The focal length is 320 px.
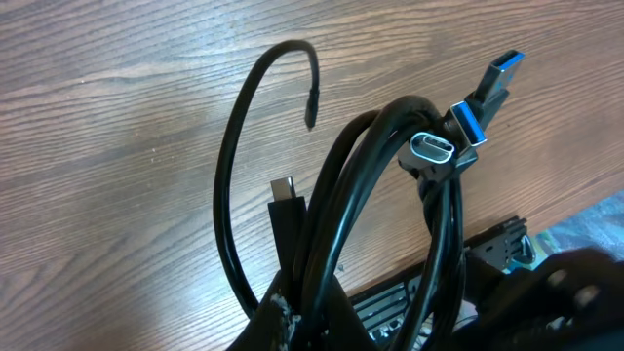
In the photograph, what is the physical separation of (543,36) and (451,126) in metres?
0.516

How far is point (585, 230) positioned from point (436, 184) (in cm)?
104.7

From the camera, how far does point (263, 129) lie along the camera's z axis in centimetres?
36.7

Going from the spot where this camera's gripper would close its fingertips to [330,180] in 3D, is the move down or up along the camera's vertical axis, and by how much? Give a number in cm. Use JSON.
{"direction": "up", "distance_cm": 3.2}

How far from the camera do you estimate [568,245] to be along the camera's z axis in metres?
0.939

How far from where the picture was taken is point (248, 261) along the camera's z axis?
39.8cm

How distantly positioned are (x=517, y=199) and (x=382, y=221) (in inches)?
10.53

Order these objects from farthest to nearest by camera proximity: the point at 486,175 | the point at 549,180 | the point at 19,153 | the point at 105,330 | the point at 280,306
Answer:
1. the point at 549,180
2. the point at 486,175
3. the point at 105,330
4. the point at 19,153
5. the point at 280,306

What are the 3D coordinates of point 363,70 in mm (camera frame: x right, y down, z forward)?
(62, -131, 393)

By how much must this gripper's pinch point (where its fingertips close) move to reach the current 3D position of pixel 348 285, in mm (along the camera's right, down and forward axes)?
(52, 125, 364)

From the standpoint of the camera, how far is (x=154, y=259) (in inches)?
14.12

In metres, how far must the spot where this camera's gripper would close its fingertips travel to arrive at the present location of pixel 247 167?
0.289

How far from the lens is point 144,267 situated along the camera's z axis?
35.7cm

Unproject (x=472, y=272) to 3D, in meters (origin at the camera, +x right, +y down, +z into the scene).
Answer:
(0.226, 0.137, 0.448)

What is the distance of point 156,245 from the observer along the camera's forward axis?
1.166 feet

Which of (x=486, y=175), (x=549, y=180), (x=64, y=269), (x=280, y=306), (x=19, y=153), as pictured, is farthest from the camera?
(x=549, y=180)

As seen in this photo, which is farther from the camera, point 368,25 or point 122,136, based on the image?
point 368,25

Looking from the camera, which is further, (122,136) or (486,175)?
(486,175)

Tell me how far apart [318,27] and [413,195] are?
0.264 meters

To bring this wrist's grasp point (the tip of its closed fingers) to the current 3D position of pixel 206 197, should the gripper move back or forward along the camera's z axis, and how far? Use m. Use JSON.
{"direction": "forward", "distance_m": 0.267}

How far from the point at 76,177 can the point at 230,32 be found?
0.215 metres

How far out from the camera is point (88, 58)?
296 mm

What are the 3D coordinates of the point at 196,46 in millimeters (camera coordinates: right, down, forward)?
(-120, -134, 325)

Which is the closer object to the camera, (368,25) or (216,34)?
(216,34)

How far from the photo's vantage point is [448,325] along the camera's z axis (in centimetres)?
14.2

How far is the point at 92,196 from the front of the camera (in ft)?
1.059

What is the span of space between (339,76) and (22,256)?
1.270 ft
